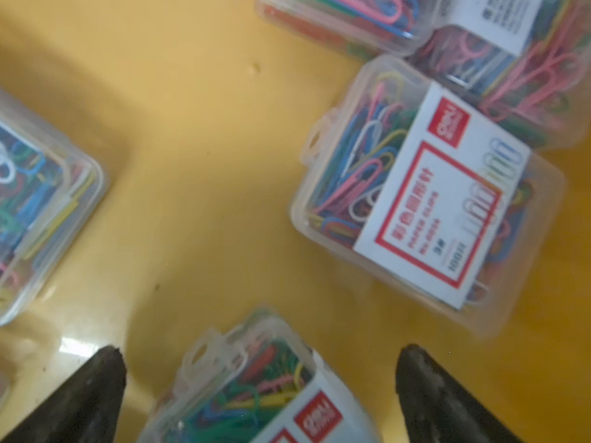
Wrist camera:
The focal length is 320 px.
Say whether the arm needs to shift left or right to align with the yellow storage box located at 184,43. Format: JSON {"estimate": "left"}
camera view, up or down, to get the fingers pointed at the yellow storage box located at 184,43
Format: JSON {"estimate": "up"}
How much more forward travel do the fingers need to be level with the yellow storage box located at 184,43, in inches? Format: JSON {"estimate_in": 1.9}
